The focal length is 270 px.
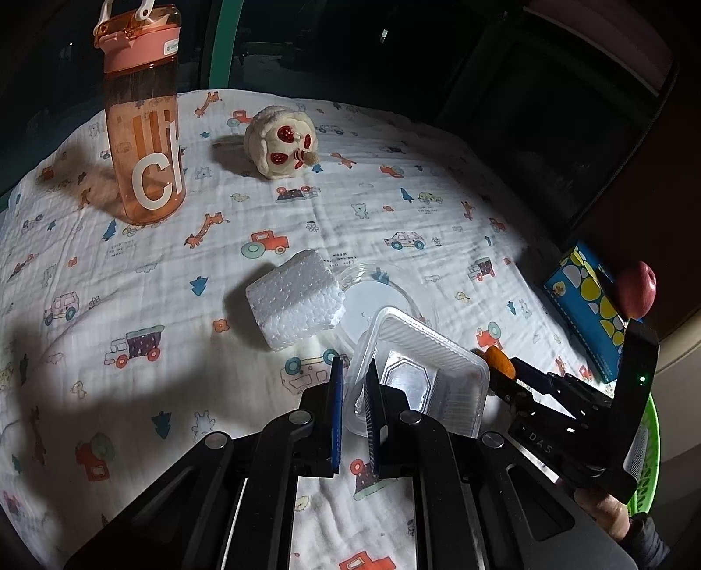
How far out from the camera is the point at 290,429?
70 mm

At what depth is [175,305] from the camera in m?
0.18

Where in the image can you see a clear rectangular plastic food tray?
(432, 379)

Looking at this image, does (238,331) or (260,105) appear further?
(260,105)

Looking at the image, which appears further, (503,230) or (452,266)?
(503,230)

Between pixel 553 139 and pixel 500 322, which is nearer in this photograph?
pixel 500 322

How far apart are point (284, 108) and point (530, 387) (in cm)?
41.3

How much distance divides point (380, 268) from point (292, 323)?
0.387 ft

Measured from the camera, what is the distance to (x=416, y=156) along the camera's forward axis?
45.3cm

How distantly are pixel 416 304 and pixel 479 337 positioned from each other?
7.7 cm

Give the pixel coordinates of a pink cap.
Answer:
[142,48]

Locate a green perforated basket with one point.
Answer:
[649,461]

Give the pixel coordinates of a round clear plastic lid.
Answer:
[389,289]

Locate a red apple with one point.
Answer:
[635, 289]

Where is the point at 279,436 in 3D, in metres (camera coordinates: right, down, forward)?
(-0.020, 0.039, 0.067)

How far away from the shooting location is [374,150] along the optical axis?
41.5 cm

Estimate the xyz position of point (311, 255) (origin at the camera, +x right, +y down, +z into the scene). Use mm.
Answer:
(-28, -30, 192)

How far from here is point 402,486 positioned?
15.7 cm

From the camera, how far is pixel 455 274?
29.3 cm

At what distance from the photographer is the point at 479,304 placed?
0.912 ft

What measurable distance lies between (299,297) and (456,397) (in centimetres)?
12.1

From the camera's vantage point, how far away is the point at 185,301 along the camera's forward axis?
18.6 centimetres
